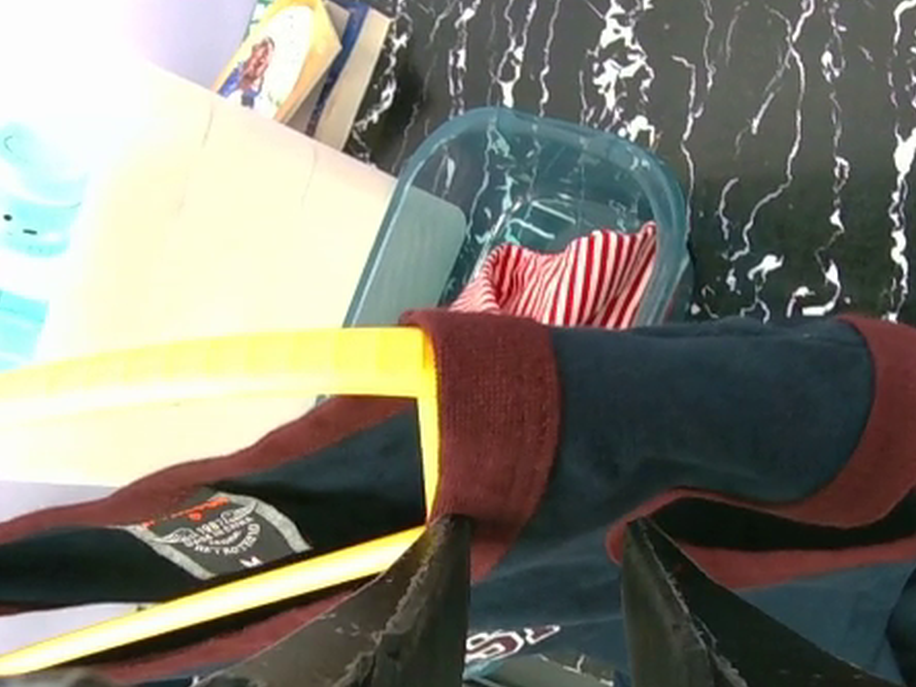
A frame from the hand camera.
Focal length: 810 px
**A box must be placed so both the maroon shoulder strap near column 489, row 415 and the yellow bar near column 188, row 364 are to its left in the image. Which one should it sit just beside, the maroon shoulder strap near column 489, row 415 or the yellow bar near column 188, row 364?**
the maroon shoulder strap

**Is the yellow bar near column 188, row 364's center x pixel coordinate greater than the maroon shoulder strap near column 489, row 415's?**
no

